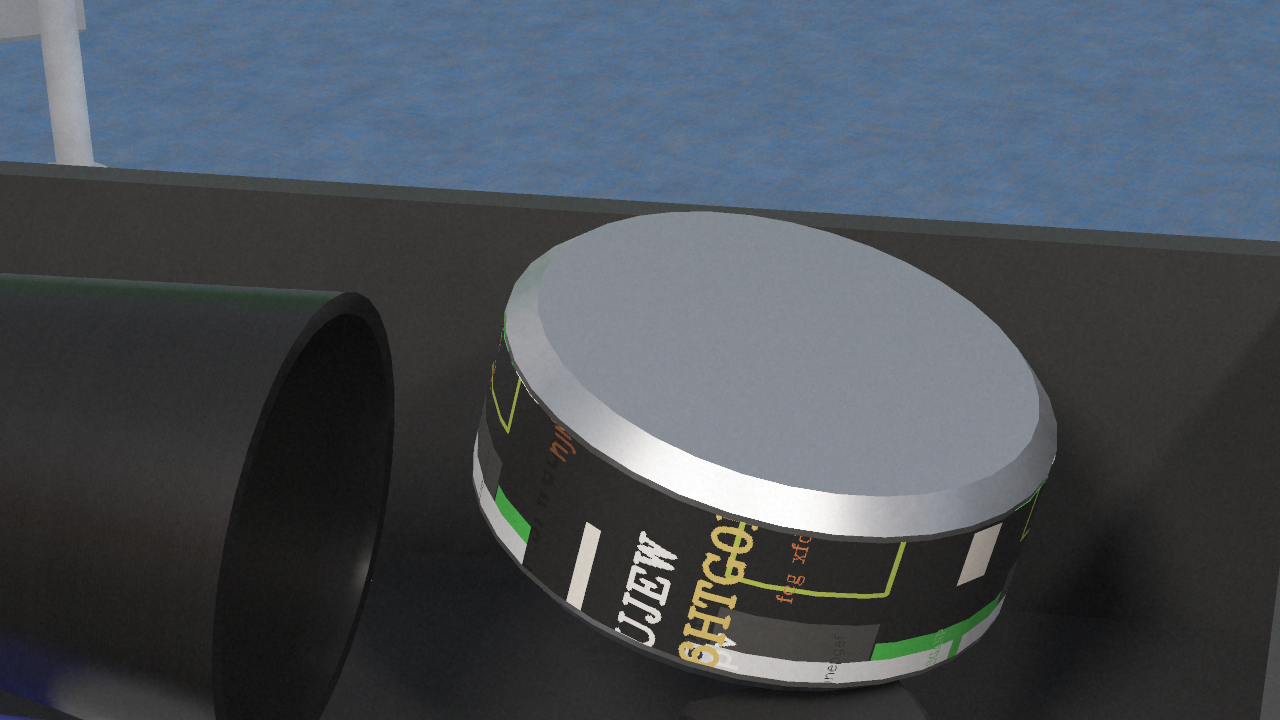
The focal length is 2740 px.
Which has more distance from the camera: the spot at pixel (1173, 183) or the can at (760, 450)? spot at pixel (1173, 183)
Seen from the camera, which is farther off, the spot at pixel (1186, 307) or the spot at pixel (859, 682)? spot at pixel (1186, 307)
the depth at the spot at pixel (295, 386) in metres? 0.41
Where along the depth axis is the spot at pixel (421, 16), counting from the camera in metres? 4.08
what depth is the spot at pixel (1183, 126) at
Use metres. 3.50
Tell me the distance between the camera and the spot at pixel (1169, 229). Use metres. 3.16
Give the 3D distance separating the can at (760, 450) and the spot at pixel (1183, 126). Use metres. 3.20
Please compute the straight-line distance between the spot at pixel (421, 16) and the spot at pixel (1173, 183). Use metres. 1.28
